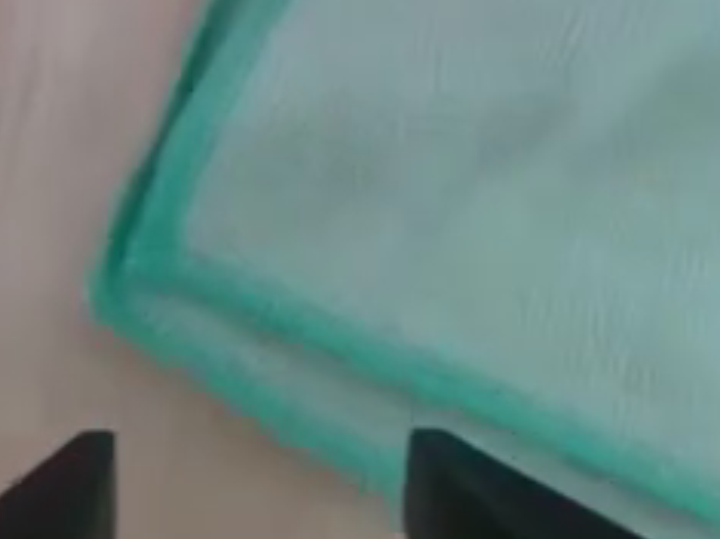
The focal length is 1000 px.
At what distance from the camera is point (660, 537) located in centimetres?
17.5

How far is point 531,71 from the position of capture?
179mm

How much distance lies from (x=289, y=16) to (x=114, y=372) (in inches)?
2.56

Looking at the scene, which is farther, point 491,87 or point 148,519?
point 491,87

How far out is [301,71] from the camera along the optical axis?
16.5cm

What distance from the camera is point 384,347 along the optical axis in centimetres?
16.4

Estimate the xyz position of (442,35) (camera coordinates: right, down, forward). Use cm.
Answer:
(1.3, -3.9, 17.4)

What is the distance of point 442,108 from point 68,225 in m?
0.066

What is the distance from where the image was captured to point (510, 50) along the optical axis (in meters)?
0.178

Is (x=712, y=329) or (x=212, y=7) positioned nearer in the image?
(x=212, y=7)

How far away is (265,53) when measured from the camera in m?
0.164

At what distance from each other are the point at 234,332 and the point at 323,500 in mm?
30

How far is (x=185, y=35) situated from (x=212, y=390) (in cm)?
5.7

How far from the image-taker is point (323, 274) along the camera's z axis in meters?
0.162

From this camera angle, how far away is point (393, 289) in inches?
6.52

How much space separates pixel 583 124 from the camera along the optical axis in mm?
181

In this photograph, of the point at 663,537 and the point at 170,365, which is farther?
the point at 663,537

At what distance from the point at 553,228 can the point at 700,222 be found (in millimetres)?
28

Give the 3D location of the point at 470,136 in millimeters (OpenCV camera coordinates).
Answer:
(17, -22, 174)

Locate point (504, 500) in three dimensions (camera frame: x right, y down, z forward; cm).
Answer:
(1.2, 2.0, 8.9)

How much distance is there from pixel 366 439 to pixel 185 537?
0.108ft
